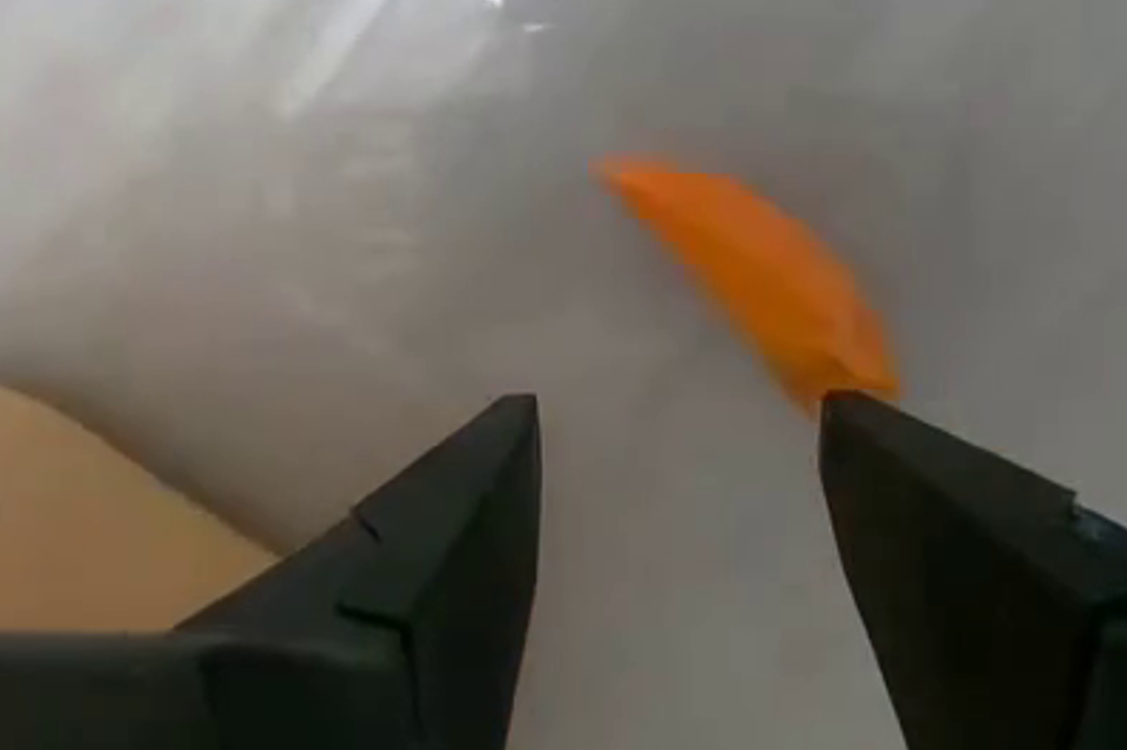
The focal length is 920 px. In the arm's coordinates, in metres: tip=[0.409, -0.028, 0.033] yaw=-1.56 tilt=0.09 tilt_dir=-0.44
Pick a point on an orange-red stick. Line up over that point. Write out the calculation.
Orange-red stick: pixel (756, 276)
Going straight down, the gripper lands at: (647, 349)
Error right in the picture ≈ 0.014 m
Error up in the picture ≈ 0.014 m
Picture right, in the arm's axes = (cos(yaw), sin(yaw)) = (cos(-1.56), sin(-1.56)) = (0.011, -1.000)
Picture up, in the arm's axes = (-sin(yaw), cos(yaw)) = (1.000, 0.011)
Move = error right · picture right + error up · picture up = 0.014 · (0.011, -1.000) + 0.014 · (1.000, 0.011) = (0.014, -0.014) m
New position = tip + move = (0.409, -0.028) + (0.014, -0.014) = (0.423, -0.042) m
Length of the move = √(0.014² + (-0.014)²) = 0.01980 m
Already lined up (within 0.02 m)? 0.01980 < 0.02, so yes
